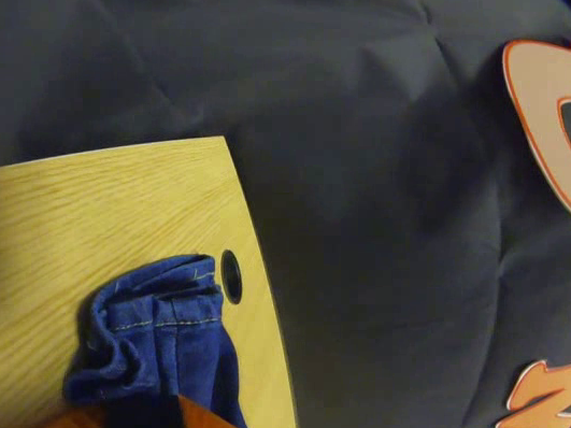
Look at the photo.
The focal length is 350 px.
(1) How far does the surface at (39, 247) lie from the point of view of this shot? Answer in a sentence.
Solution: The range from the camera to the surface at (39, 247) is 11.5 cm.
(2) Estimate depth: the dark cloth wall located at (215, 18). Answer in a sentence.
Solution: The estimated depth of the dark cloth wall located at (215, 18) from the camera is 35.5 cm.
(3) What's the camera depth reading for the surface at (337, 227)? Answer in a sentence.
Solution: The camera is separated from the surface at (337, 227) by 46.4 cm.
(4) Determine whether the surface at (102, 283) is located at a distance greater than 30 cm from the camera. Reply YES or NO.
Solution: NO
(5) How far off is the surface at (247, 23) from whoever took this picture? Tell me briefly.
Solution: The surface at (247, 23) is at a depth of 36.6 cm.
